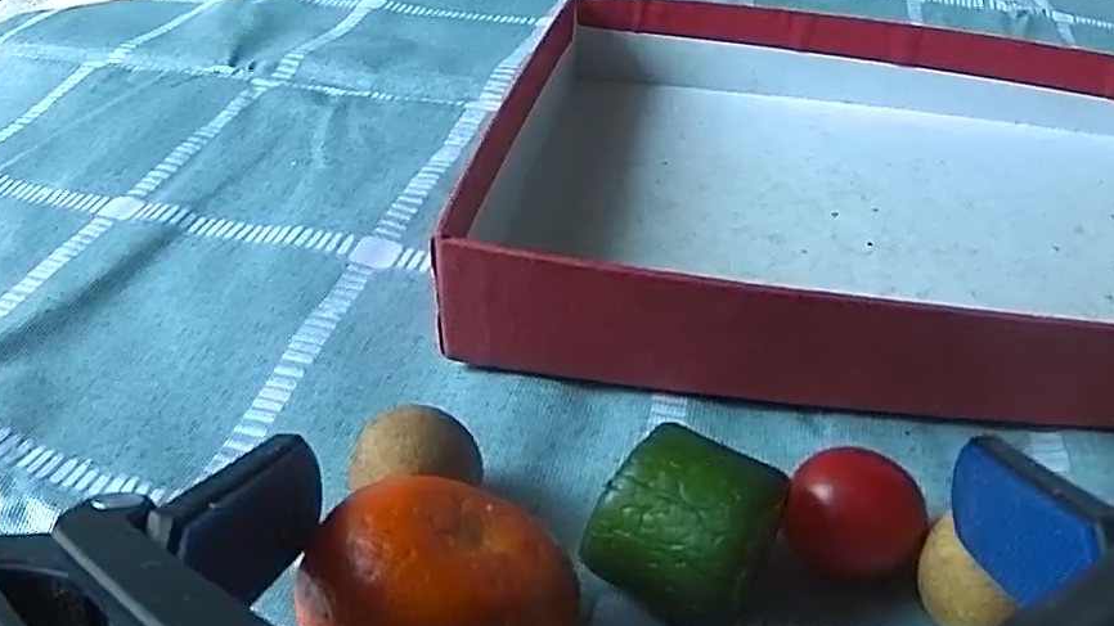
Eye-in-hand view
Input: Can you tell whether the yellow fruit at 961,595 is farther from the camera or closer to it than the shallow red box at 704,194?
Output: closer
Input: Which horizontal direction in the frame leads the yellow fruit at 961,595 to the green cut chunk?
Output: left
Input: Is the shallow red box at 704,194 to the left or right of the yellow fruit at 961,595 in the image?
Output: left
Input: The green cut chunk stays put; if you carried the red cherry tomato at 854,519 there, would you move it right or left across the image?
Output: left
